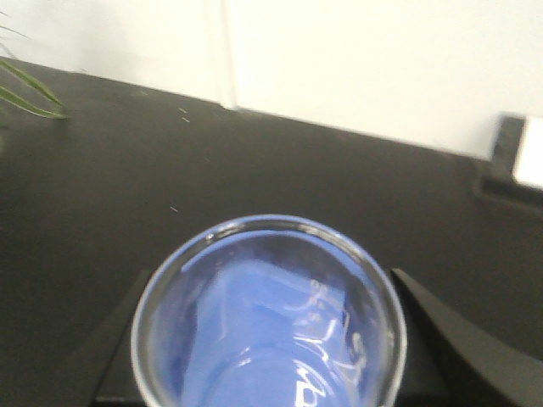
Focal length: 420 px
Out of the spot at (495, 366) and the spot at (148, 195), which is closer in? spot at (495, 366)
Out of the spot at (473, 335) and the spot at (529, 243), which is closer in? spot at (473, 335)
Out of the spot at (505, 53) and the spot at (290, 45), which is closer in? spot at (505, 53)
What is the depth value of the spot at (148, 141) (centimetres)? 65.8
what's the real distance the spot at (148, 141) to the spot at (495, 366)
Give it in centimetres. 63.6
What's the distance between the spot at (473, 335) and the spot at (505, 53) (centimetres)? 50.6
